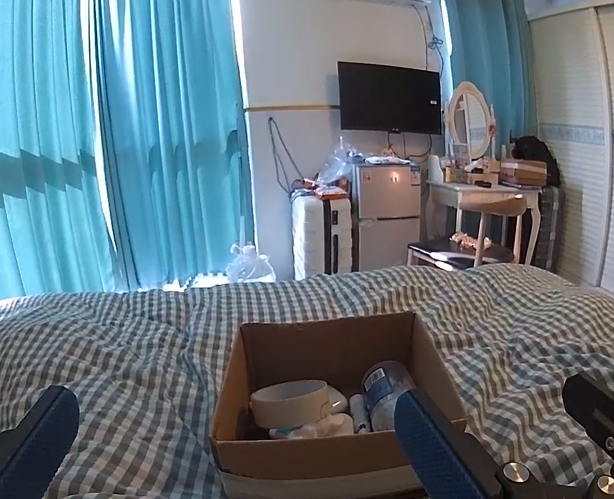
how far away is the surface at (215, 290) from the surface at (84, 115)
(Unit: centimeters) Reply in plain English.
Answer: The 3D distance between the surface at (84, 115) and the surface at (215, 290) comes to 171.3 cm.
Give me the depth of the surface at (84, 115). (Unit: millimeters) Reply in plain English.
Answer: The estimated depth of the surface at (84, 115) from the camera is 1825 mm.
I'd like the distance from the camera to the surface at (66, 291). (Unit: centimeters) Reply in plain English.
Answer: The surface at (66, 291) appears at a camera distance of 148.6 cm.
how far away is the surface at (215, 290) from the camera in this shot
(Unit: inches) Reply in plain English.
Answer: In this image, the depth of the surface at (215, 290) is roughly 30.3 in.
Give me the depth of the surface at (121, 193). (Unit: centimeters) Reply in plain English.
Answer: The distance from the camera to the surface at (121, 193) is 223.5 cm.
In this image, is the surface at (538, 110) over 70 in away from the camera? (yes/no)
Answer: yes
